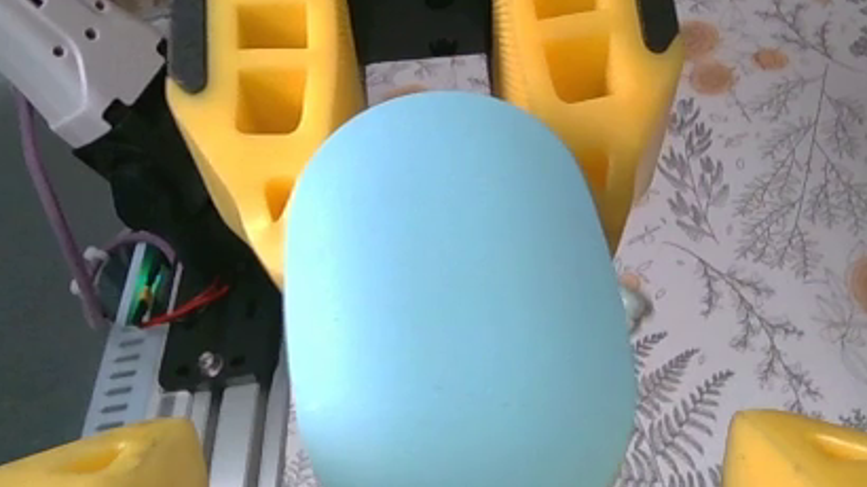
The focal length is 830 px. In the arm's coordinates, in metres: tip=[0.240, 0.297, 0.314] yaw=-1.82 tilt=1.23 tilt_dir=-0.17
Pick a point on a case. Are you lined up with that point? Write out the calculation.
Case: pixel (459, 331)
Spot straight below the gripper: (464, 454)
Gap right in the image ≈ 0.003 m
Gap up in the image ≈ 0.008 m
Image right, in the arm's axes = (cos(yaw), sin(yaw)) = (cos(-1.82), sin(-1.82)) = (-0.247, -0.969)
Image up, in the arm's axes = (-sin(yaw), cos(yaw)) = (0.969, -0.247)
Move = gap right · image right + gap up · image up = 0.003 · (-0.247, -0.969) + 0.008 · (0.969, -0.247) = (0.007, -0.005) m
New position = tip + move = (0.240, 0.297) + (0.007, -0.005) = (0.247, 0.292) m
Distance to move = √(0.007² + (-0.005)²) = 0.009 m
Lined up (within 0.02 m)? 0.009 < 0.02, so yes
